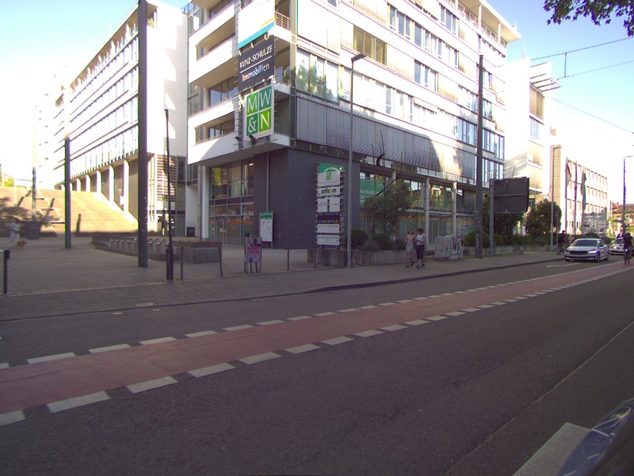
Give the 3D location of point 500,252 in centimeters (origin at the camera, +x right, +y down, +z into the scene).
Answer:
(1244, 97, 2782)

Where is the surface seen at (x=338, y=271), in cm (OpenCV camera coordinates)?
(79, 122, 1514)

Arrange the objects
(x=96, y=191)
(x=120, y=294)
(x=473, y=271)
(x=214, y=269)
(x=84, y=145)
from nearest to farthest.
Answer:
(x=120, y=294)
(x=214, y=269)
(x=473, y=271)
(x=96, y=191)
(x=84, y=145)

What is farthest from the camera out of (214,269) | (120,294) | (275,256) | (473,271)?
(275,256)

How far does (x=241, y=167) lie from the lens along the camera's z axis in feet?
93.9

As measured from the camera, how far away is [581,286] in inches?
491

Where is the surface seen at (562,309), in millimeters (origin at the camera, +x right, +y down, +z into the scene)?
(4998, 1410, 8488)

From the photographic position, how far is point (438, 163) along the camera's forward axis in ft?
123

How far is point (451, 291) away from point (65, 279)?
1120 centimetres

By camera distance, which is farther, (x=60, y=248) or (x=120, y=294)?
(x=60, y=248)

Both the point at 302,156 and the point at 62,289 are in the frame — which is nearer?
the point at 62,289

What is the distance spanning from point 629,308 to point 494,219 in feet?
72.1

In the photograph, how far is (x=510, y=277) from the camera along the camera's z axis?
15.0 metres

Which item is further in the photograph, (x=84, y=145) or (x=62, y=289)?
(x=84, y=145)

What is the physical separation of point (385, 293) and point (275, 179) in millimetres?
15960

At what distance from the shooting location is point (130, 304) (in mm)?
8682

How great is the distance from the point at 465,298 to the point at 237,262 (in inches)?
370

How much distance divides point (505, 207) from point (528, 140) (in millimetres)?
31420

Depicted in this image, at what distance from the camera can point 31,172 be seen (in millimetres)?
31285

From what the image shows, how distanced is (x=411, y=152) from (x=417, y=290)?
958 inches

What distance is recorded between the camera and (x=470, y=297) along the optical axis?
10.2 m

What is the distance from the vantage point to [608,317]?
765 centimetres

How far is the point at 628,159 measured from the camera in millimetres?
57355
